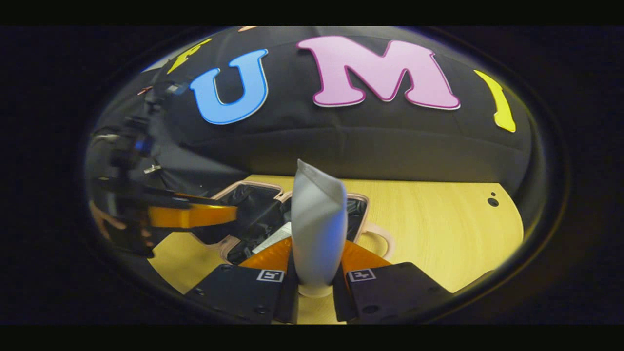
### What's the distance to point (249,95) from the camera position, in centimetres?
32 centimetres.

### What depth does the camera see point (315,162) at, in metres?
0.50 metres.

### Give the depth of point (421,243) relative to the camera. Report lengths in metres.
0.23 metres.

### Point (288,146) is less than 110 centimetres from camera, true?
Yes.

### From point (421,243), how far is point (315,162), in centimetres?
43 centimetres.

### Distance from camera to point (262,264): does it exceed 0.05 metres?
Yes.

